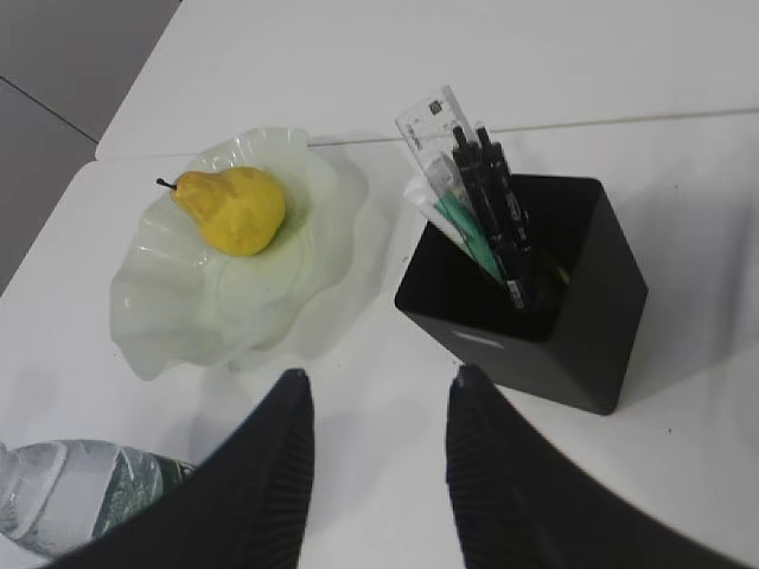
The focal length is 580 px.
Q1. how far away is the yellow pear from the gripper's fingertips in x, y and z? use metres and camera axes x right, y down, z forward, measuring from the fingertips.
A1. (-0.111, -0.070, 0.324)

